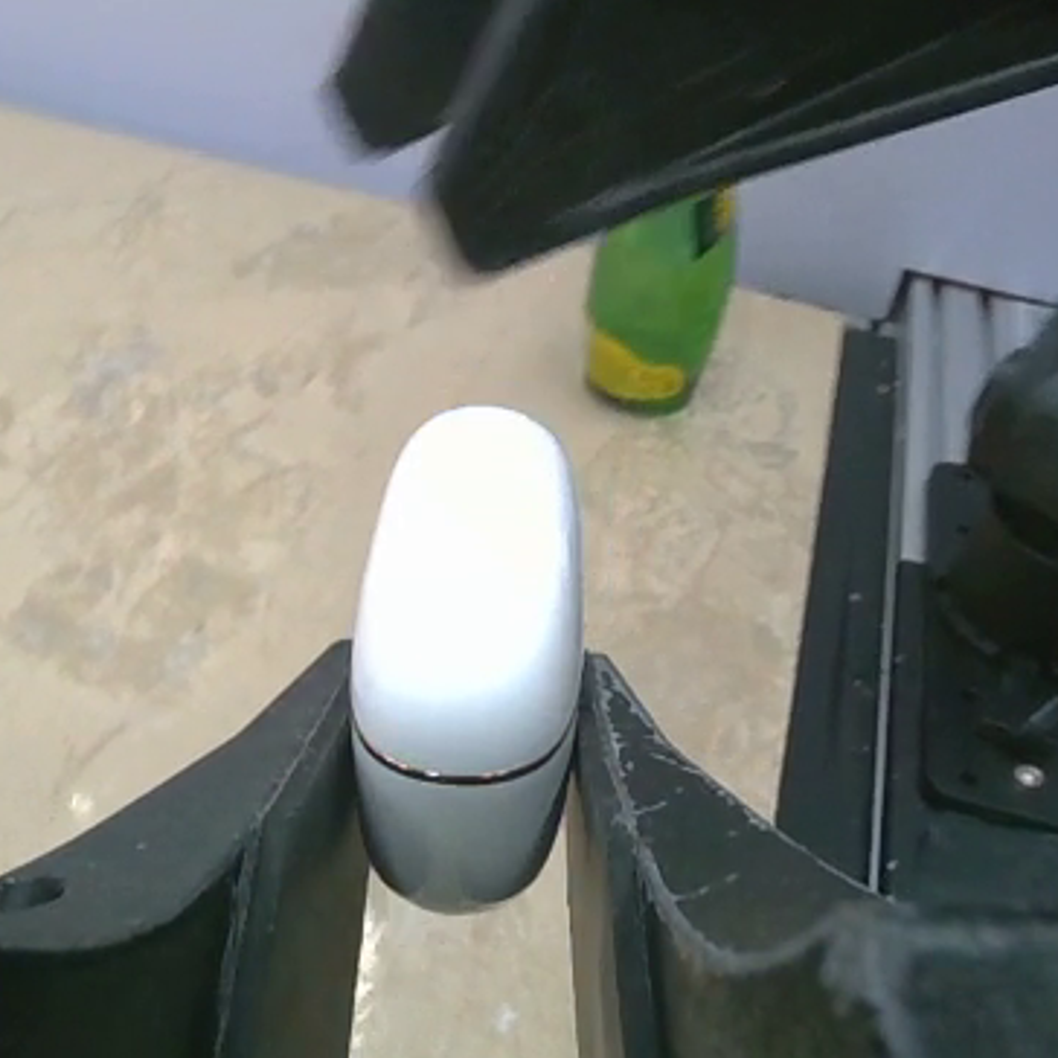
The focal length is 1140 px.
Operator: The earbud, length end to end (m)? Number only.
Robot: 0.055
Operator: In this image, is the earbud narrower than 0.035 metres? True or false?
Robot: true
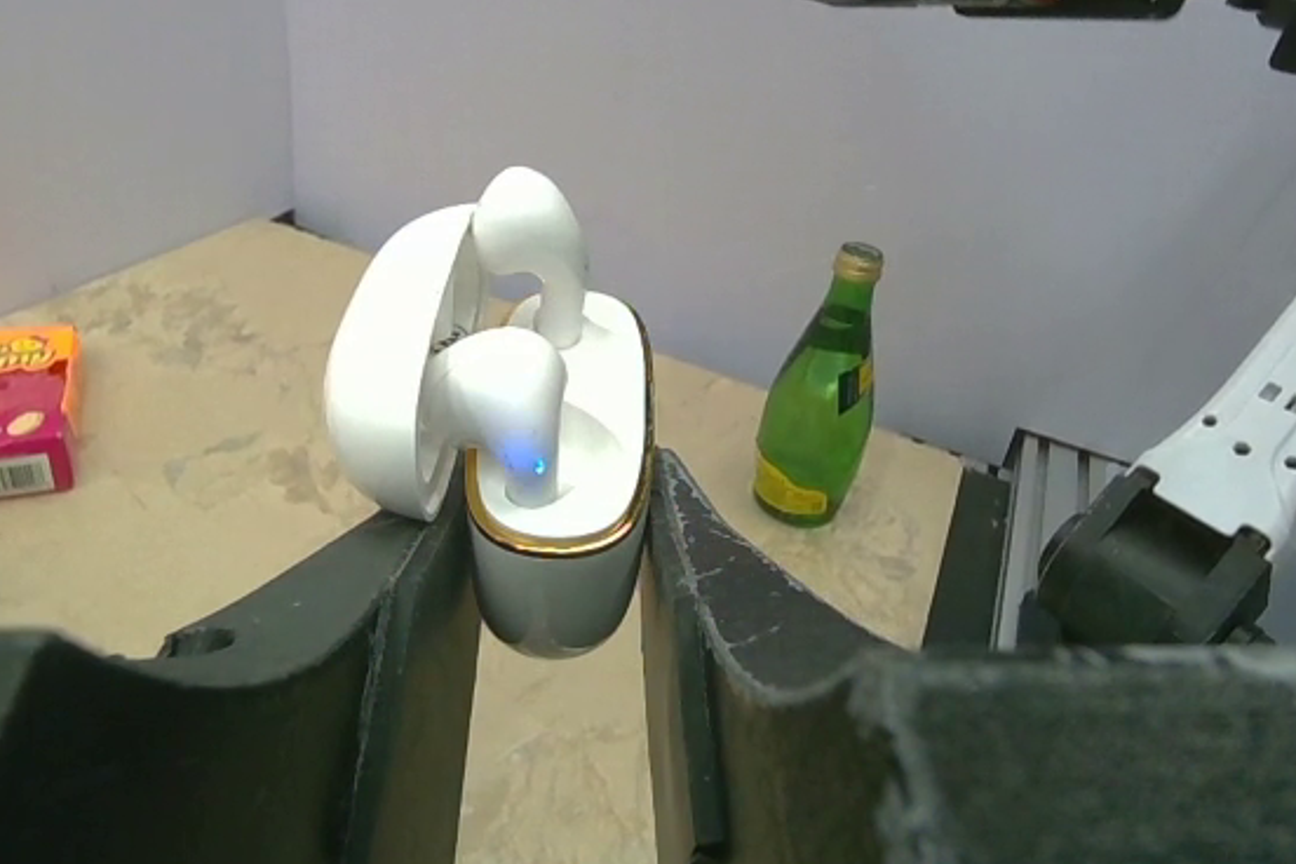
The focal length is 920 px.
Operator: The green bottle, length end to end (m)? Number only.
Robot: 0.185
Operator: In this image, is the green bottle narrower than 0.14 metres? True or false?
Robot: true
